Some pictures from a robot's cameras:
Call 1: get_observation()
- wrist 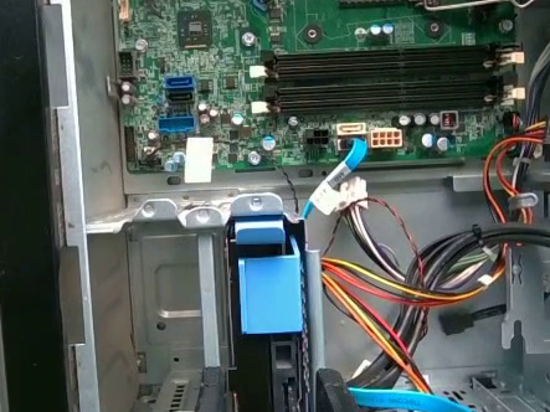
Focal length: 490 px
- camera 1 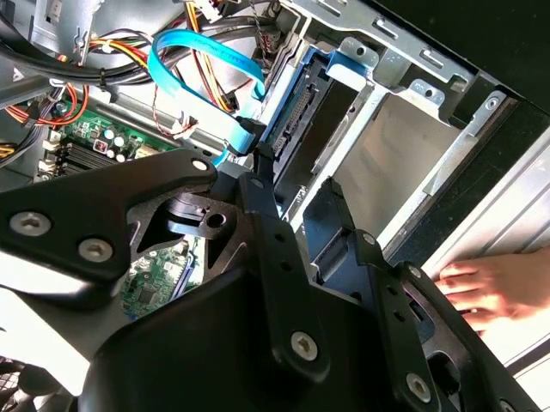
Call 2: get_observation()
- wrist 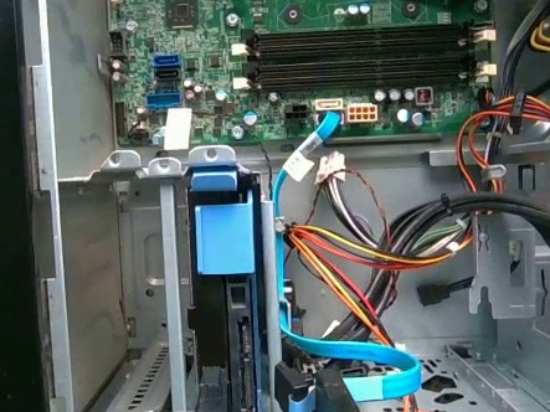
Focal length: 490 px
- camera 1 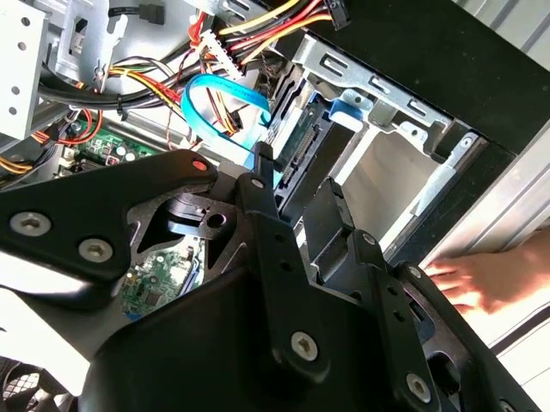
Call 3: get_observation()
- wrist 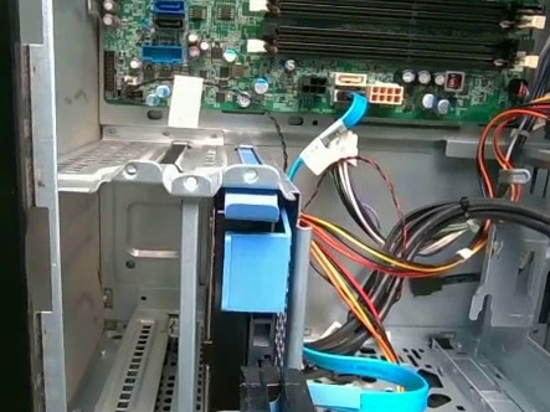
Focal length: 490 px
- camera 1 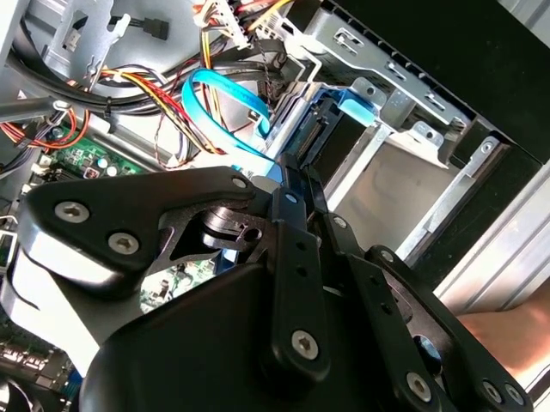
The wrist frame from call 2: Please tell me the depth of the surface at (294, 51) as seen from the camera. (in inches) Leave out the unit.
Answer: 12.2
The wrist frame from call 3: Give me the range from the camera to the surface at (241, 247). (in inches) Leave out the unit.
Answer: 6.0
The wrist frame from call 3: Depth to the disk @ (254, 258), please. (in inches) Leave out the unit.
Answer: 6.1
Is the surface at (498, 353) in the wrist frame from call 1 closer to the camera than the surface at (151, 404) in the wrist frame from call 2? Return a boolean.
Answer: False
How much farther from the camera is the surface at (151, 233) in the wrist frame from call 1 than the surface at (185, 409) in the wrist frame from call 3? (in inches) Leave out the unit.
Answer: 5.8
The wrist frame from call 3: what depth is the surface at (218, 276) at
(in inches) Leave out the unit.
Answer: 6.2
